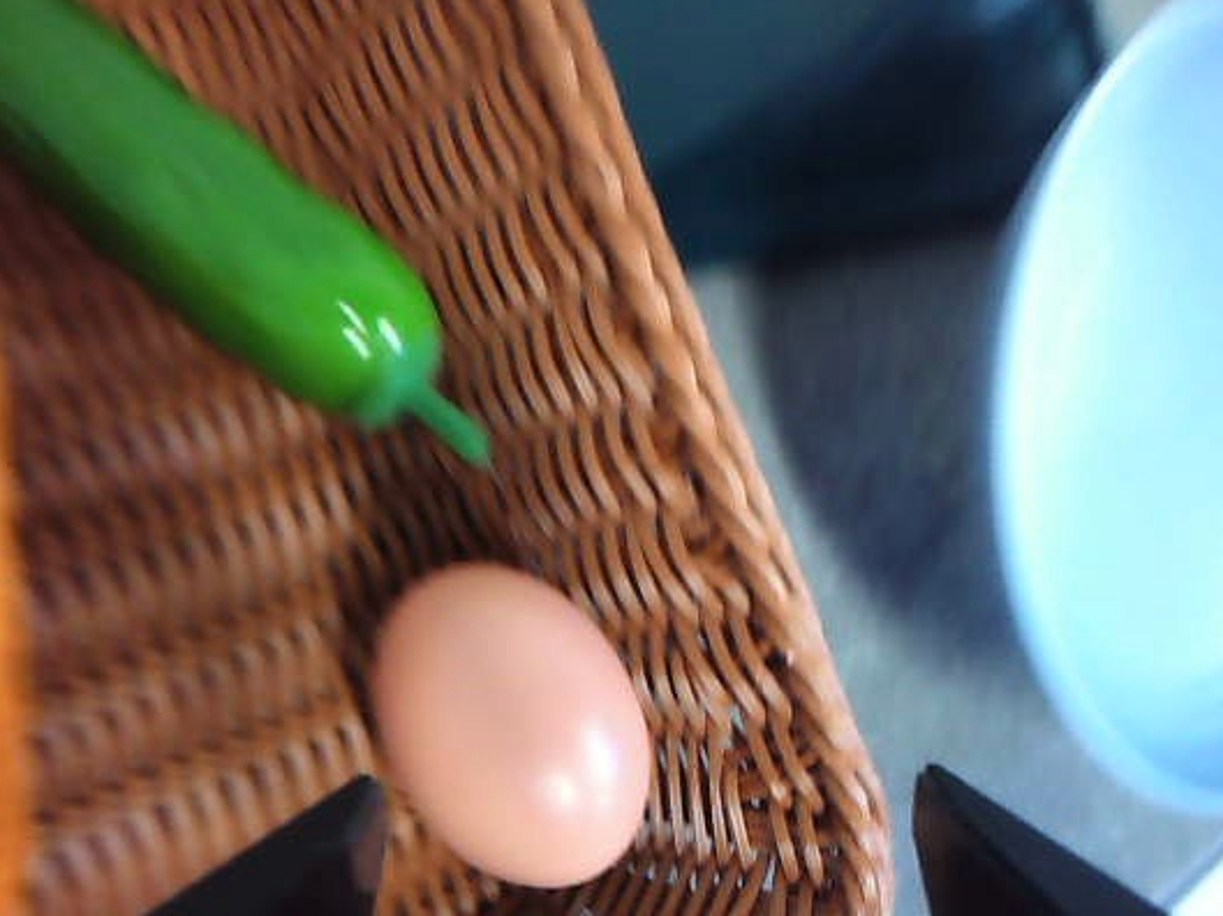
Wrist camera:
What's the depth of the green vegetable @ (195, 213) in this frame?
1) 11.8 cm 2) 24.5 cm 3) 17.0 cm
3
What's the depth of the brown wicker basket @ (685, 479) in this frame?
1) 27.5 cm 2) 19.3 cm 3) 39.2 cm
2
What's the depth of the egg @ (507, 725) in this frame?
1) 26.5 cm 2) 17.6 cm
2
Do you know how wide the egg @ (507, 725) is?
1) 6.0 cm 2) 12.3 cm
1
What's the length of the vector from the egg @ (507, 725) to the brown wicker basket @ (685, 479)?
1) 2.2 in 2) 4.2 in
1
